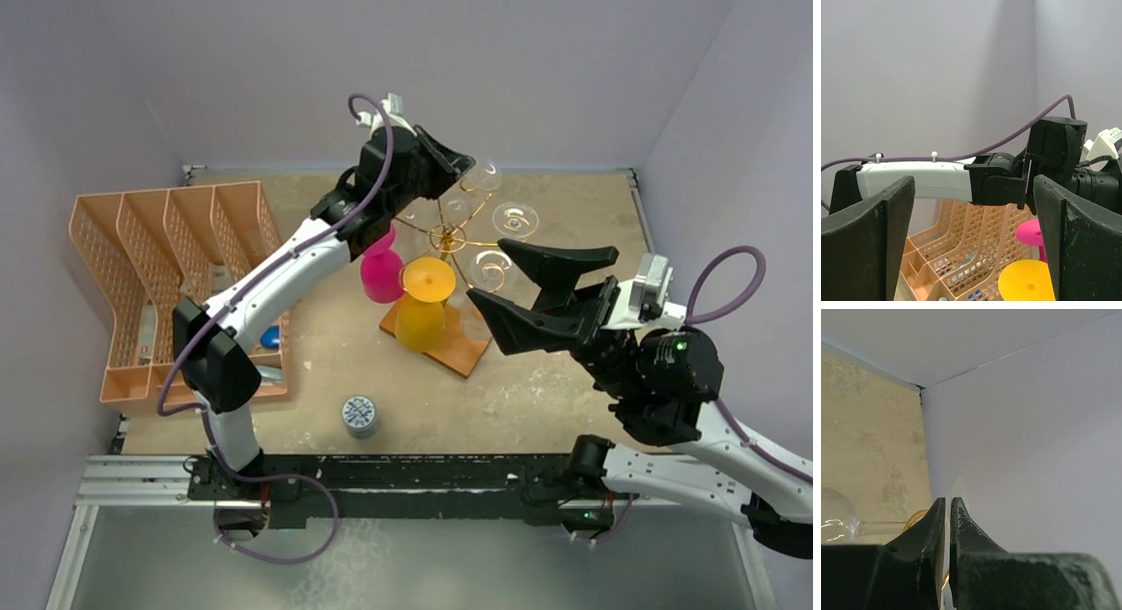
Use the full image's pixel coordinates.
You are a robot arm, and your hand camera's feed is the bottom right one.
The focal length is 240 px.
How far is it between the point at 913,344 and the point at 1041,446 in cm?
39.6

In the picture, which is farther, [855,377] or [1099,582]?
[855,377]

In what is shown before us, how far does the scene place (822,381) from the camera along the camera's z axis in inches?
18.46

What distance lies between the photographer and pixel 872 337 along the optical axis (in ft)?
1.69

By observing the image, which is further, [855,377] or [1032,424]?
[1032,424]

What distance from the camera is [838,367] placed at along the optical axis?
509 millimetres

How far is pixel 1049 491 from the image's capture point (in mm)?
615

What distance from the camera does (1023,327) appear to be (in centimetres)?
56.4

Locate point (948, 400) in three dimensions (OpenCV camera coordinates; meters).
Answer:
(-0.073, -0.181, 0.754)

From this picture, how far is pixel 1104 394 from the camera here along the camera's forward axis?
0.57 m

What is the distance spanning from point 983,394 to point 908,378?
8.87 inches

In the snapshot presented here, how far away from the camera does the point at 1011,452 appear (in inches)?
26.02

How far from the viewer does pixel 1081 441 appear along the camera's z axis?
1.926ft

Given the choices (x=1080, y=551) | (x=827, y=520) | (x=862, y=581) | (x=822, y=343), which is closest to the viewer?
(x=862, y=581)

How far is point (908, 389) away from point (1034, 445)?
1.285 feet

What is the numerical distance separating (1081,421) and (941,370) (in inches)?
15.84

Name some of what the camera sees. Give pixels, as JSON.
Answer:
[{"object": "wine glass", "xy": [822, 518]}]

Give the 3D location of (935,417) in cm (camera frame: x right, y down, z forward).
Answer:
(-11.5, -13.2, 77.2)
